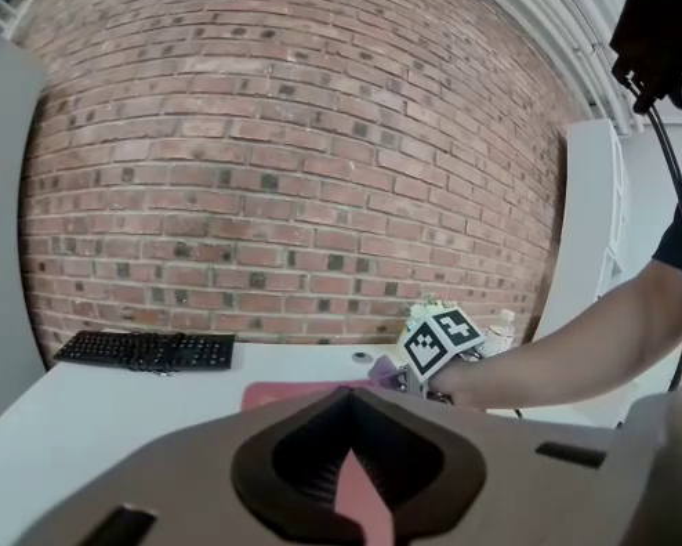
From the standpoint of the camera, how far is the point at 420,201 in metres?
0.57

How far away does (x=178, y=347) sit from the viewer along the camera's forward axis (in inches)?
14.84

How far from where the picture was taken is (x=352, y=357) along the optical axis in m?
0.51

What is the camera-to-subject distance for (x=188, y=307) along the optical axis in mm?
457

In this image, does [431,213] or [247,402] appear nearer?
[247,402]

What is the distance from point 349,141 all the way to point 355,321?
48.4cm

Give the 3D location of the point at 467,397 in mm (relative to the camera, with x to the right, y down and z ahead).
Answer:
(154, 150, 204)

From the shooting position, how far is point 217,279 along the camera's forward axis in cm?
46.7

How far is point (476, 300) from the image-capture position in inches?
28.48

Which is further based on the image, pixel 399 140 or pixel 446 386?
pixel 399 140

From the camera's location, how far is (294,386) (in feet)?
1.22

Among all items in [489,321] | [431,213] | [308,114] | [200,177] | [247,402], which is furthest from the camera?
[489,321]

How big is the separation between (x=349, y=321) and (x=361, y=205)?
0.32 m

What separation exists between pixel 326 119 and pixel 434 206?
1.259 feet

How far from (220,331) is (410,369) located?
473mm

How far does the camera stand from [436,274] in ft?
2.09

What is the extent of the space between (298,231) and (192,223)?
0.25 metres

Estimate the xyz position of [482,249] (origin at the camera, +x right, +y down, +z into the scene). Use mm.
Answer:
(519, -93, 677)

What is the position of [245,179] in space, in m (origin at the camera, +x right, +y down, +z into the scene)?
(-0.219, -0.217, 0.438)

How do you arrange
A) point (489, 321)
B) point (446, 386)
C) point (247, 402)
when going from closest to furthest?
point (446, 386)
point (247, 402)
point (489, 321)

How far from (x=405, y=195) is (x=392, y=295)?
0.29 metres

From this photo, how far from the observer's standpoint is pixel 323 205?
50.0cm

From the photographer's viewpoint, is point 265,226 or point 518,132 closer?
point 265,226
